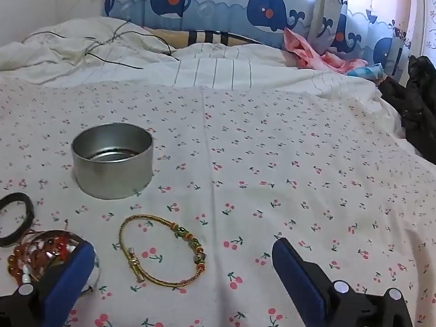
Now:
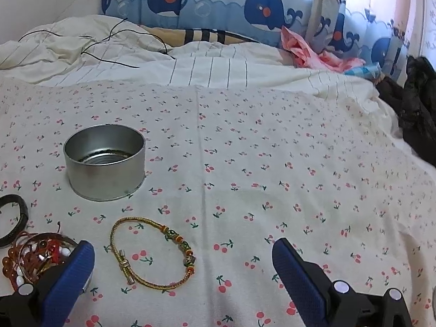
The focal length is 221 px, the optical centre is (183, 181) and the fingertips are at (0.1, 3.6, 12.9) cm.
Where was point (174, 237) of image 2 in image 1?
[184, 234]
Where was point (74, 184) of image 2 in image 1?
[81, 182]
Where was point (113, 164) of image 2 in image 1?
[121, 162]
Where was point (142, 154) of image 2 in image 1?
[150, 153]
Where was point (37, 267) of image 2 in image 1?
[44, 265]
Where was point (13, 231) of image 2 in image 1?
[19, 229]
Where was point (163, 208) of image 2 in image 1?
[172, 206]
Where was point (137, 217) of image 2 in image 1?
[147, 215]
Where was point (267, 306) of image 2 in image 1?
[278, 302]
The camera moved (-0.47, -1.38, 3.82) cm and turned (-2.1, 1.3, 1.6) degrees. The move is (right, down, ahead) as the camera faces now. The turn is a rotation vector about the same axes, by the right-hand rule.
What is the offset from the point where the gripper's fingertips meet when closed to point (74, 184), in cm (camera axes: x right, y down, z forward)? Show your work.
In image 1: (81, 182)
Lens distortion: too large to triangulate
Depth by eye ≈ 23.4 cm
Right of the camera ≈ -12.6 cm
Down from the camera ≈ 0.3 cm
From the fingertips = (right, down, depth) − fingertips = (-12.6, 0.3, 23.4) − (0.1, 3.6, 12.9) = (-12.7, -3.3, 10.5) cm
Would closing now pinch that exact spot? no
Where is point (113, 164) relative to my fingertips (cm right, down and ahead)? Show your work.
In image 1: (121, 162)
Lens distortion: small
With the camera's turn undone = (121, 162) rotated by (2.1, -1.3, -1.6) degrees = (115, 155)
Parallax in y = 155 − 164 = -9 px, too small to triangulate
Depth by eye ≈ 21.3 cm
Right of the camera ≈ -7.0 cm
Down from the camera ≈ -1.7 cm
From the fingertips = (right, down, depth) − fingertips = (-7.0, -1.7, 21.3) − (0.1, 3.6, 12.9) = (-7.1, -5.3, 8.4) cm
Would closing now pinch that exact spot? no
